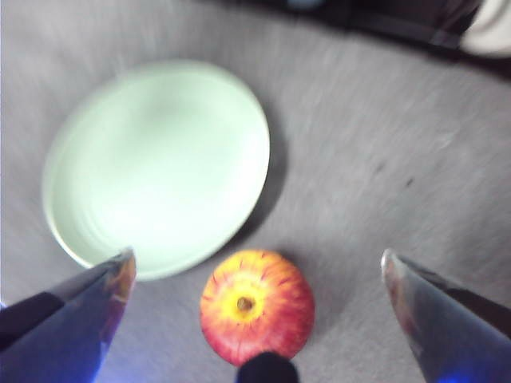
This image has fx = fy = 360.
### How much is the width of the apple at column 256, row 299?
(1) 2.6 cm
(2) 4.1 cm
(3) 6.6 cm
(3) 6.6 cm

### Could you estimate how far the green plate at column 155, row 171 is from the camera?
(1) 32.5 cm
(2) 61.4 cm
(1) 32.5 cm

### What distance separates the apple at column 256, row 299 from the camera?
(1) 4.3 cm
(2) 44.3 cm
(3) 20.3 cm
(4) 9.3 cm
(3) 20.3 cm

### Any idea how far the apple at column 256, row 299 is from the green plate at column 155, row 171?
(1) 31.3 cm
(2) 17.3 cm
(2) 17.3 cm

